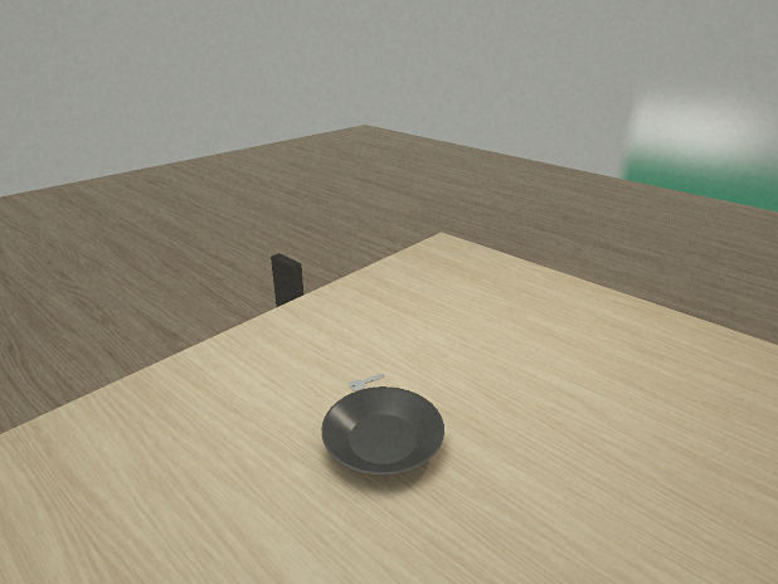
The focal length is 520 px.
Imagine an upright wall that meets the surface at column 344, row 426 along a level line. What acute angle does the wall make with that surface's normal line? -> 31 deg
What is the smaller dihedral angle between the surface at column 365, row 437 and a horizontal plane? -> 0 deg
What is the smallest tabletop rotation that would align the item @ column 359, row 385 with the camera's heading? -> 57 deg
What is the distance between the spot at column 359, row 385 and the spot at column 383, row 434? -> 9.9 cm
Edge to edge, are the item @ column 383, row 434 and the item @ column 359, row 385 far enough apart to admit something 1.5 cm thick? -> Yep
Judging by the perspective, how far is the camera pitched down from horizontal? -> 29 deg
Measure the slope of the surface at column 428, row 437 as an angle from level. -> 34 deg
